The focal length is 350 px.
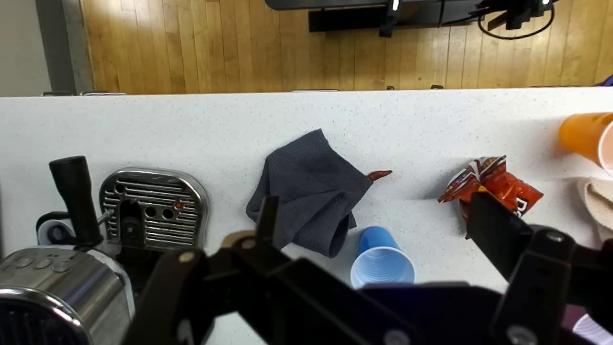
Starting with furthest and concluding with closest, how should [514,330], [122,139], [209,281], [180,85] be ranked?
1. [180,85]
2. [122,139]
3. [209,281]
4. [514,330]

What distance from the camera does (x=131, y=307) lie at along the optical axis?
1.385 ft

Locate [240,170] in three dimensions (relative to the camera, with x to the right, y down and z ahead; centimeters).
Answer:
(-11.8, -0.3, 60.2)

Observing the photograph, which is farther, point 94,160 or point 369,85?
point 369,85

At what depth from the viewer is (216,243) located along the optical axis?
0.64 metres

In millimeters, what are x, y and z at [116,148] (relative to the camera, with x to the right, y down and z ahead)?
(-339, -42, 617)

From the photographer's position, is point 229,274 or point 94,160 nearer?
point 229,274

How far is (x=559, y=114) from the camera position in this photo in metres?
0.53

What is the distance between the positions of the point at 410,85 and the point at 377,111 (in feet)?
2.89

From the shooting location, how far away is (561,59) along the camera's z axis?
4.163 ft

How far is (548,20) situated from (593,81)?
277 millimetres

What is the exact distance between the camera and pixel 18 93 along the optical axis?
122.8 cm

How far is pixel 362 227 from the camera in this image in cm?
60.6

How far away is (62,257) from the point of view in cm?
38.3

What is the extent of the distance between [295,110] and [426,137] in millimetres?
213

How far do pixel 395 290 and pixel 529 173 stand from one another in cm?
56.0

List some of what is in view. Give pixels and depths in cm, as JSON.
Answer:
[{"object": "crumpled red snack bag", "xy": [503, 187], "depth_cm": 50.1}, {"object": "rumpled grey cloth", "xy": [313, 178], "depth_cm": 57.2}, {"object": "red tag", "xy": [380, 176], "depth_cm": 57.1}, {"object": "espresso machine", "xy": [96, 273], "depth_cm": 38.4}, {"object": "tabletop", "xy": [191, 120], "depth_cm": 59.1}, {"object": "beige cloth", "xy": [598, 201], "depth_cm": 53.2}]

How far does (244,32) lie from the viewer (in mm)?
1375
